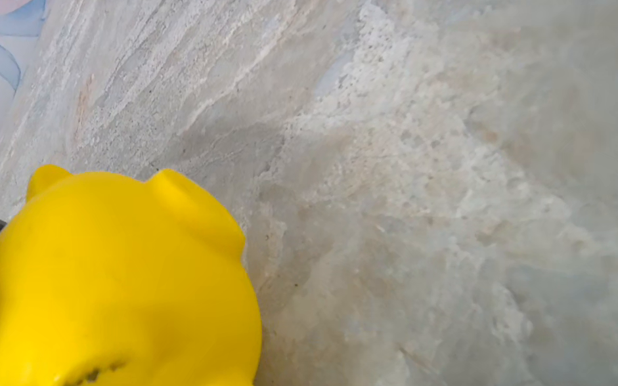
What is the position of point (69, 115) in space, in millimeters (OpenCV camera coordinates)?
(-197, -64, 346)

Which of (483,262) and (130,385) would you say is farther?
(483,262)

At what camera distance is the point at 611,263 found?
0.437 ft

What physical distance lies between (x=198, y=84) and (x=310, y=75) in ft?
0.252

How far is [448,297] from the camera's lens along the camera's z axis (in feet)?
0.480

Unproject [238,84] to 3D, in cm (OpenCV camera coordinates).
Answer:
(-3.7, -5.1, 23.6)

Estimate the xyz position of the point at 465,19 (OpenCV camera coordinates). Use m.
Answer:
(0.047, -0.052, 0.182)

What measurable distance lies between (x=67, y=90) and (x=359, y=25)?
27.8cm

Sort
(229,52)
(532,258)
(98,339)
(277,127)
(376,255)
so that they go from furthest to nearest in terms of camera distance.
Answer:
(229,52)
(277,127)
(376,255)
(532,258)
(98,339)

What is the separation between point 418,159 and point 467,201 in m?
0.022

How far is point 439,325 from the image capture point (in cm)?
14.4

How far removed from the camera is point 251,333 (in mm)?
130

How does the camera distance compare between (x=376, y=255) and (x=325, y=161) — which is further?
(x=325, y=161)

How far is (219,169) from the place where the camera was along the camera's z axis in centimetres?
22.0

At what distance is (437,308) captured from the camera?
14.7cm

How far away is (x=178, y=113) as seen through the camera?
256 millimetres

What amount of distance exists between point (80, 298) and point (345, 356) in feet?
0.303

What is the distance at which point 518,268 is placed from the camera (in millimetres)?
142

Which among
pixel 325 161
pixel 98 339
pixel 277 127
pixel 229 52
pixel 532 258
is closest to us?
pixel 98 339

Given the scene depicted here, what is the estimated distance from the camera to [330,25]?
0.707 feet

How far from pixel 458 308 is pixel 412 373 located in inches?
0.86

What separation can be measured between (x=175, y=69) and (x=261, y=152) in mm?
105

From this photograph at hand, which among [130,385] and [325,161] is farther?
[325,161]
